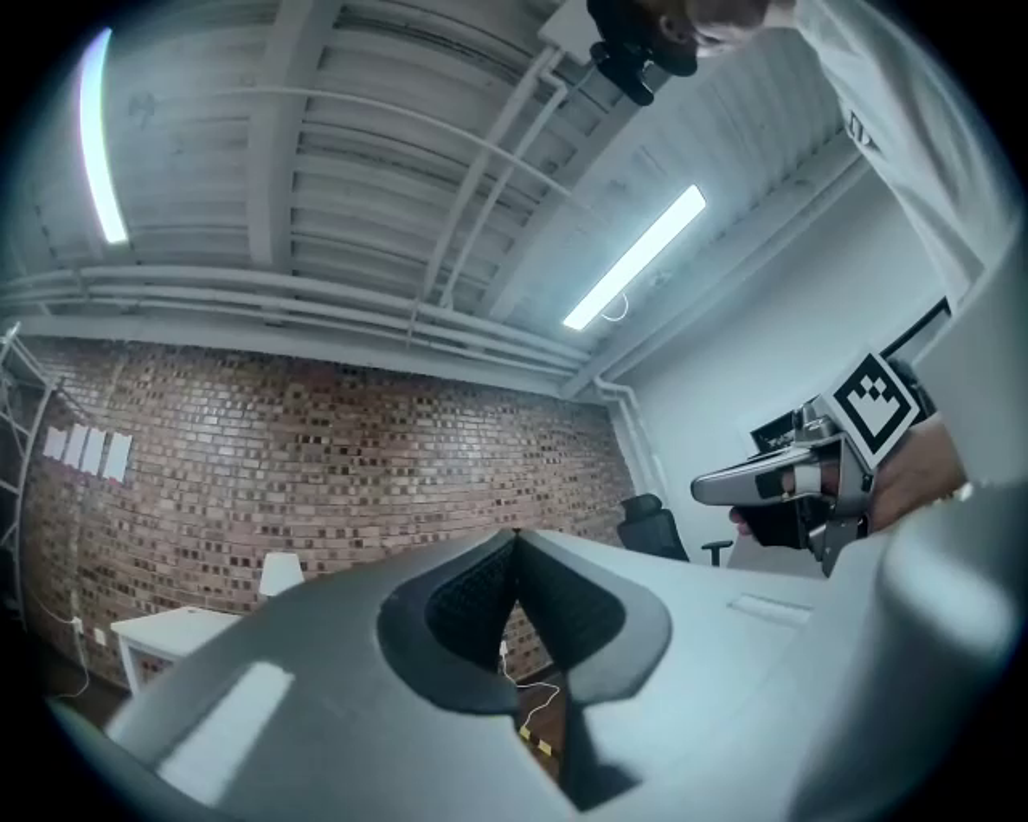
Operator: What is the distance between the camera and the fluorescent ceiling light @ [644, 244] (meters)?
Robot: 1.133 meters
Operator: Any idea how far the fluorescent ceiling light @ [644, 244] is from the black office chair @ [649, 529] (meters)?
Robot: 1.902 meters
